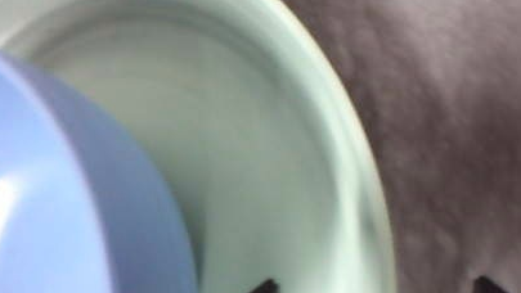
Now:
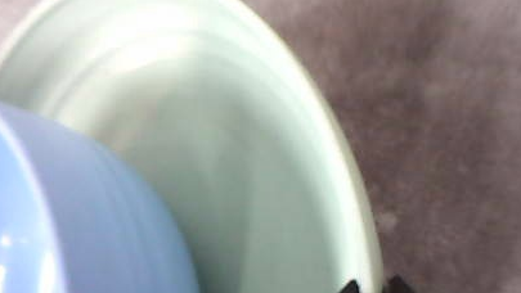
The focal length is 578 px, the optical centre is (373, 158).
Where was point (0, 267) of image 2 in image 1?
out of view
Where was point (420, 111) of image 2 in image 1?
out of view
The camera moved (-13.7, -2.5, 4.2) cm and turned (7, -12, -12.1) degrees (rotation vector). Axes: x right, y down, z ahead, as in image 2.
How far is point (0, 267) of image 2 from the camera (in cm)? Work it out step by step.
Same point in image 1: out of view, so can't triangulate
Depth by eye: about 19.1 cm
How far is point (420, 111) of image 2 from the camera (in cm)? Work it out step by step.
Same point in image 1: out of view, so can't triangulate
Depth by eye: about 22.1 cm
